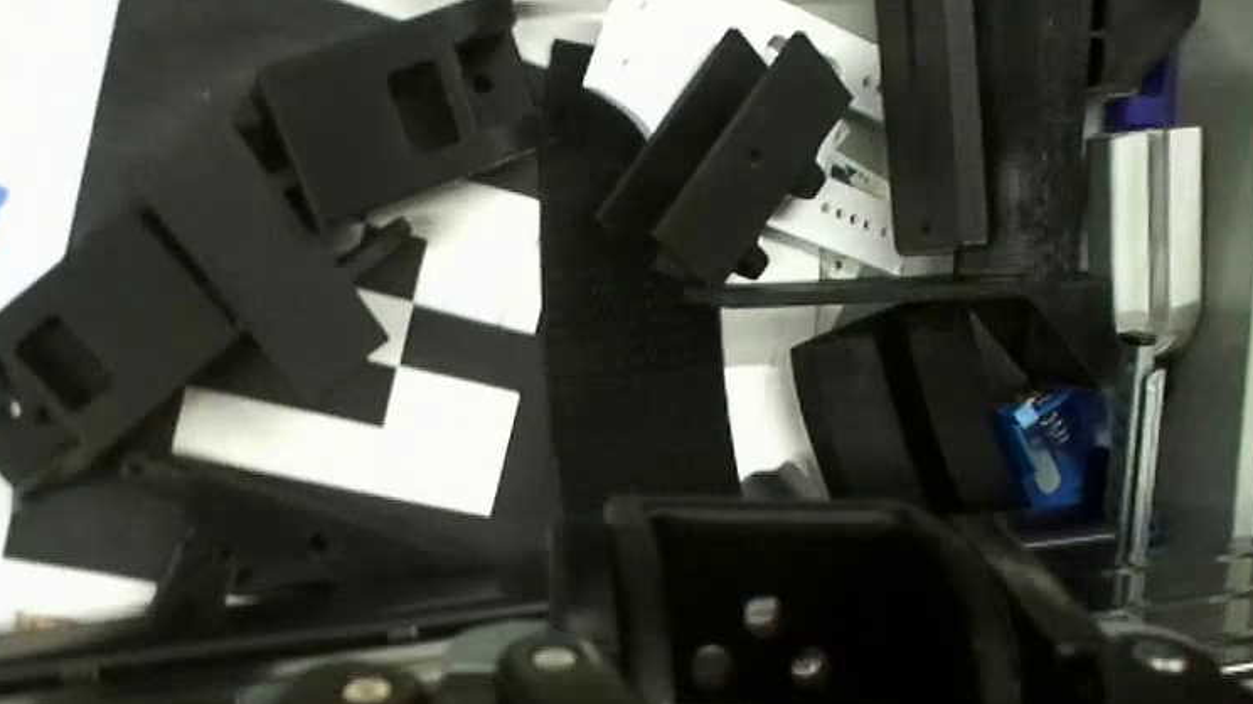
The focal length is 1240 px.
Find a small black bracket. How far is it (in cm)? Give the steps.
Position in the image: (725, 157)
Opposite edges: (671, 109), (788, 194)
Apparent span = sqrt((788 - 671)^2 + (194 - 109)^2) = 145 px
Physical span: about 4.7 cm
Depth = focal length * physical span / apparent span = 1240 * 4.7 / 145 = 40.2 cm
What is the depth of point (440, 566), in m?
0.405
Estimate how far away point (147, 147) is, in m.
0.365
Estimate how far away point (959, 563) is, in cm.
15.3
